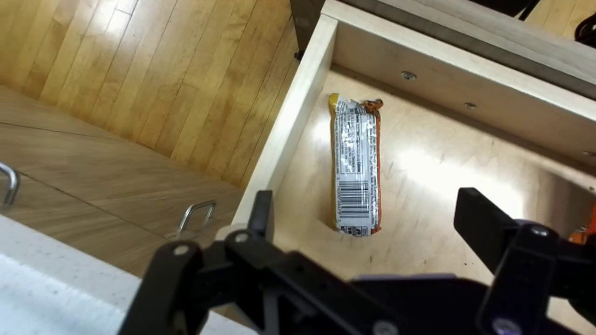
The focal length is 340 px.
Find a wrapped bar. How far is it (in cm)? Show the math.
Pixel: (356, 168)
Edges: (353, 235), (355, 101)
Span in pixels = √((355 - 353)² + (235 - 101)²) = 134 px
True span ≈ 11.8 cm
Distance from the camera = focal length · true span / span in pixels = 340 · 11.8 / 134 = 29.9 cm
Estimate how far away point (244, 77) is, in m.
1.035
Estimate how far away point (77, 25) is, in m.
1.069
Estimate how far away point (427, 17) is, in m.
0.208
